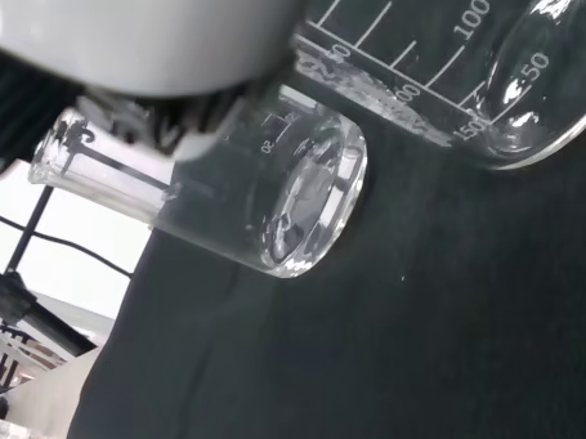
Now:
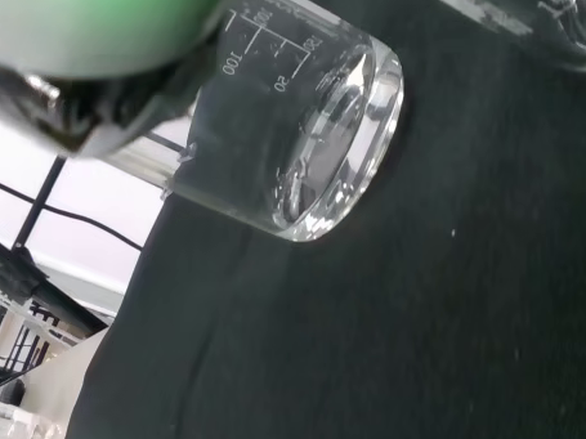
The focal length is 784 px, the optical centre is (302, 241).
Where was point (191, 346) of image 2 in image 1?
[187, 364]
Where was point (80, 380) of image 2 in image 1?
[75, 394]
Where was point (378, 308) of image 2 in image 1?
[347, 334]
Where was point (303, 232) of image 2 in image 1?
[286, 270]
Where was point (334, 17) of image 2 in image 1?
[310, 101]
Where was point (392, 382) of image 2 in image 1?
[358, 391]
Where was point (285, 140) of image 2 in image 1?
[270, 195]
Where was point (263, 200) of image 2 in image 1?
[251, 242]
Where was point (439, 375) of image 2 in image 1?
[393, 385]
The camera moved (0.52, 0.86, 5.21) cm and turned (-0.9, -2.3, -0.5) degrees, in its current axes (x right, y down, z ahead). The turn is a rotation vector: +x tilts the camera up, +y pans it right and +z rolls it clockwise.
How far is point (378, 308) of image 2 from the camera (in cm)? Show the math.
In image 1: (347, 334)
Lens distortion: small
With the camera's turn undone = (347, 334) rotated by (0.9, 2.3, 0.5) degrees = (378, 322)
Disparity in y = 322 - 308 = 14 px
Pixels from centre = 322 - 241 = 81 px
Depth = (focal length × move down - pixels from centre × move ahead) / disparity = (784 × 0.86 - 81 × 5.21) / 14 = (674.24 - 422.01) / 14 = 252.23 / 14 = 18.0 cm
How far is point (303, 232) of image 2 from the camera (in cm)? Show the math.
In image 1: (286, 270)
Lens distortion: small
With the camera's turn undone = (286, 270) rotated by (0.9, 2.3, 0.5) degrees = (317, 258)
Disparity in y = 258 - 232 = 26 px
Pixels from centre = 258 - 241 = 17 px
Depth = (focal length × move down - pixels from centre × move ahead) / disparity = (784 × 0.86 - 17 × 5.21) / 26 = (674.24 - 88.57) / 26 = 585.67 / 26 = 22.5 cm
